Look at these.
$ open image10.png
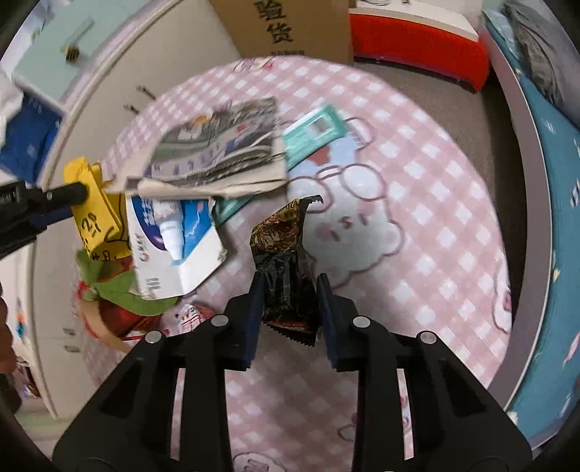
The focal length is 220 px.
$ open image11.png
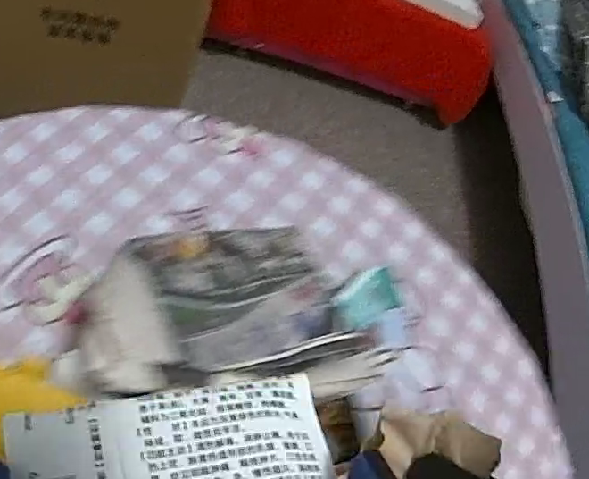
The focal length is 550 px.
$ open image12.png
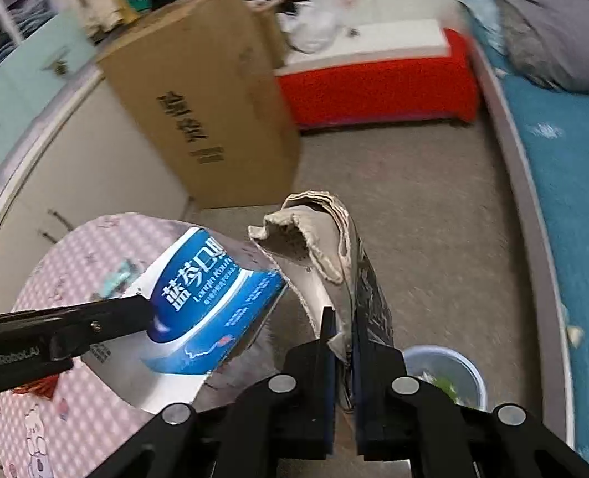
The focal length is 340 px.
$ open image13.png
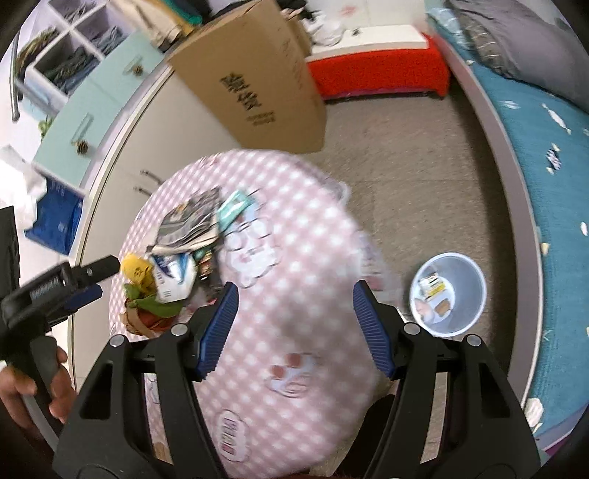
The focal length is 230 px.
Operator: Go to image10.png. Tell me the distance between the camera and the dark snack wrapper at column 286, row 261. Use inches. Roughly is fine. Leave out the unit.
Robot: 5
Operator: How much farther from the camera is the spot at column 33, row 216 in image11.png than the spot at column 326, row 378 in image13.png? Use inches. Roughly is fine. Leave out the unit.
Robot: 4
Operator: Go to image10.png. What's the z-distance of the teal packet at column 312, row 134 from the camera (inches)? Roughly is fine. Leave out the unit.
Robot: 6
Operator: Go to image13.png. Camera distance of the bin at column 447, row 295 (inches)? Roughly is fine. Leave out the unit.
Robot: 27
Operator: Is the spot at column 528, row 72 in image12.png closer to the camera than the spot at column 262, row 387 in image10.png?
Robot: no
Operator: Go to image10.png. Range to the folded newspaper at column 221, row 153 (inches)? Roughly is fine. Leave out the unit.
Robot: 6
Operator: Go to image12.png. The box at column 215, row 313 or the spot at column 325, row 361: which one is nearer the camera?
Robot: spot at column 325, row 361
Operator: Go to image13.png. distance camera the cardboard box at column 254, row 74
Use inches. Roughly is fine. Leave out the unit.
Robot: 30
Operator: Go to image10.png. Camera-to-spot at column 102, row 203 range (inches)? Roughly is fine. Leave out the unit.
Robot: 6
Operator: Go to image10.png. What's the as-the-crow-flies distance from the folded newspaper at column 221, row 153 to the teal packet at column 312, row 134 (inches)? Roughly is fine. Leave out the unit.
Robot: 3
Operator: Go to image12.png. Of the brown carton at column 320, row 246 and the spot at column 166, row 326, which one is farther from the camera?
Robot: spot at column 166, row 326
